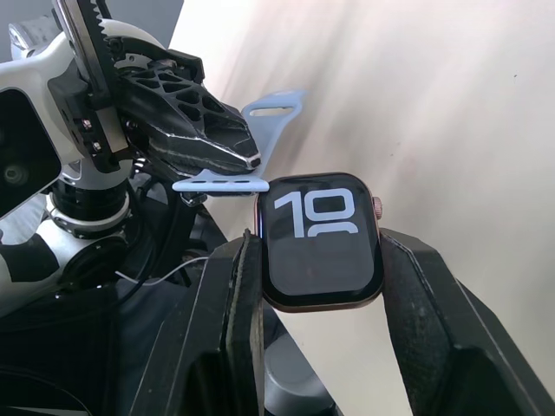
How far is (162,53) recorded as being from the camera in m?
0.17

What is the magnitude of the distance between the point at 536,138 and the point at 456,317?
0.356 feet

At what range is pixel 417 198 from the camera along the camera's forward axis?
0.543ft

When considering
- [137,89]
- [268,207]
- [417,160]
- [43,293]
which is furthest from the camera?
[43,293]

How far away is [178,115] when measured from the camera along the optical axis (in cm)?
11.3

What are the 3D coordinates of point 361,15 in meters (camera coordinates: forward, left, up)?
(0.227, -0.056, 0.129)

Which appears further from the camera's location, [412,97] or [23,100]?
[412,97]

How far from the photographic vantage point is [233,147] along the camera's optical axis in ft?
0.35

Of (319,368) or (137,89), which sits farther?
(319,368)

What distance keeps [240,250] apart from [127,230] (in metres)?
0.27

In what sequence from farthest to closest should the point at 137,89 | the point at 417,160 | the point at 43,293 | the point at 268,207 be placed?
the point at 43,293 > the point at 417,160 > the point at 137,89 > the point at 268,207

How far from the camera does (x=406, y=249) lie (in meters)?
0.08

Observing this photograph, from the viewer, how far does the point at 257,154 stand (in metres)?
0.11

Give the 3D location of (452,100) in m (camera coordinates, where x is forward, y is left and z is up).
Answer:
(0.162, -0.083, 0.051)

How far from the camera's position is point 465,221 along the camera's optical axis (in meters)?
0.14

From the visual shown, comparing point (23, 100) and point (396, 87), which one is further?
point (396, 87)

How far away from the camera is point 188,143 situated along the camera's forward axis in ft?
0.37

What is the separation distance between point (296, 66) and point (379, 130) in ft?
0.39

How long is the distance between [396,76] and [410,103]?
2.2 cm

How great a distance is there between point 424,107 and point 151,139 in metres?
0.13

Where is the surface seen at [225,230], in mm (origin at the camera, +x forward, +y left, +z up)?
(298, 45, -20)

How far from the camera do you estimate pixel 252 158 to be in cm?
10.7

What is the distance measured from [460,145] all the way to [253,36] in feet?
0.90
